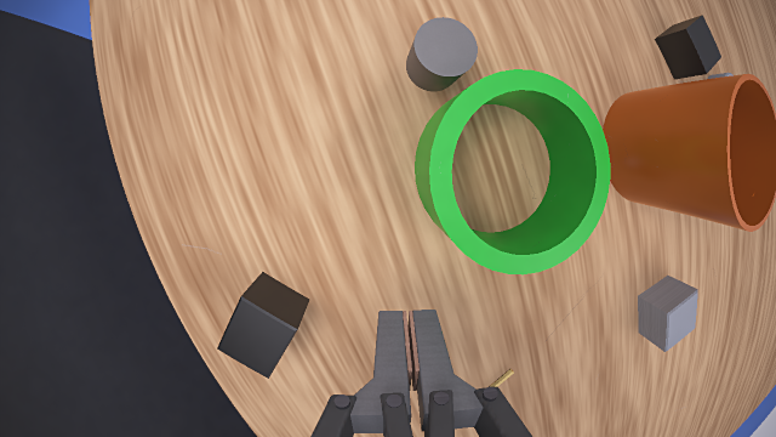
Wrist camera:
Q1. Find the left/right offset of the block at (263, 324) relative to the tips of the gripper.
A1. left 7.0 cm

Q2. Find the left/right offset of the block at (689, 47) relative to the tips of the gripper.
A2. right 21.1 cm

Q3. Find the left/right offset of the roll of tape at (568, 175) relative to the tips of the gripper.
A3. right 9.6 cm

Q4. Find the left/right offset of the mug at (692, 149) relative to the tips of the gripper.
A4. right 13.9 cm

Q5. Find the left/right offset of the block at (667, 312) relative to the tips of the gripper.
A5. right 19.5 cm

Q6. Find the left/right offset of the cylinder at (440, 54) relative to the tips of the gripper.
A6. right 1.9 cm

